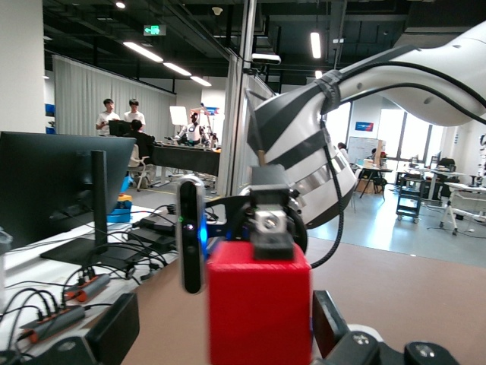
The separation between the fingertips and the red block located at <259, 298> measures 2.6 cm.
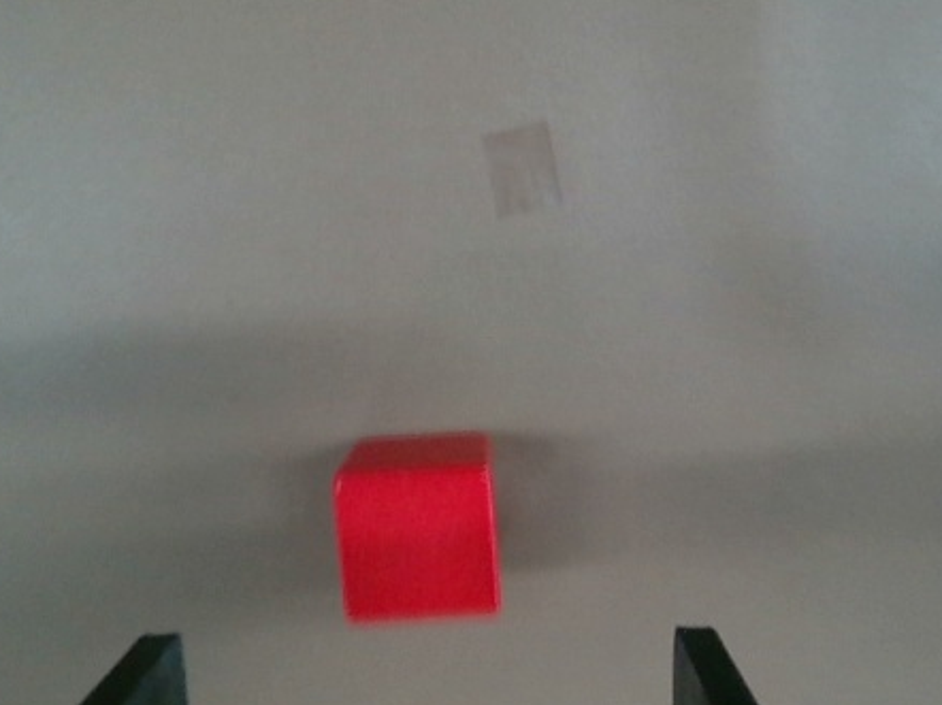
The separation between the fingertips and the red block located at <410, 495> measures 9.6 cm.
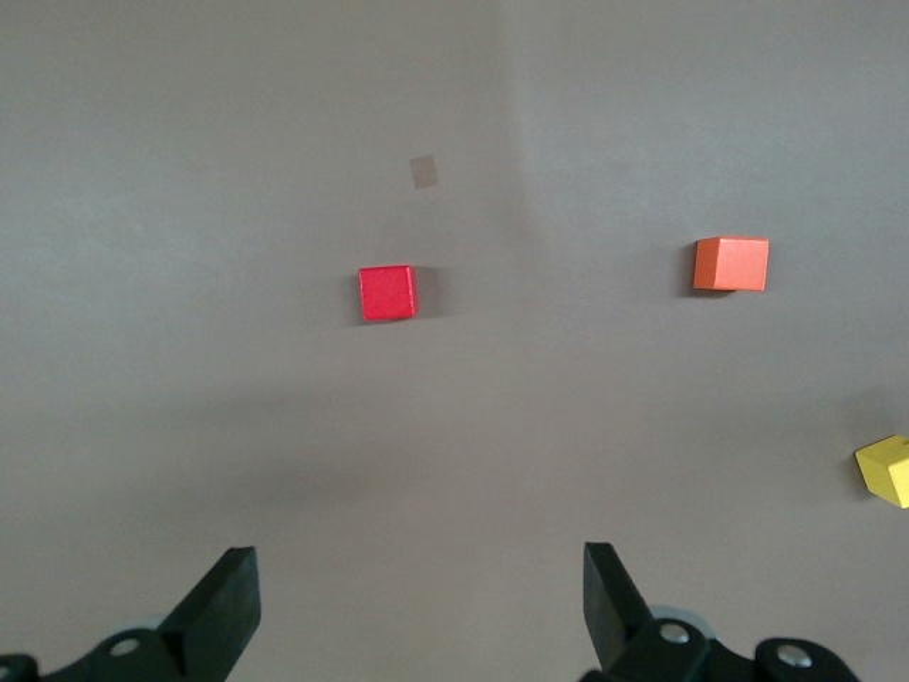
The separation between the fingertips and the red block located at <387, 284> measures 37.4 cm.
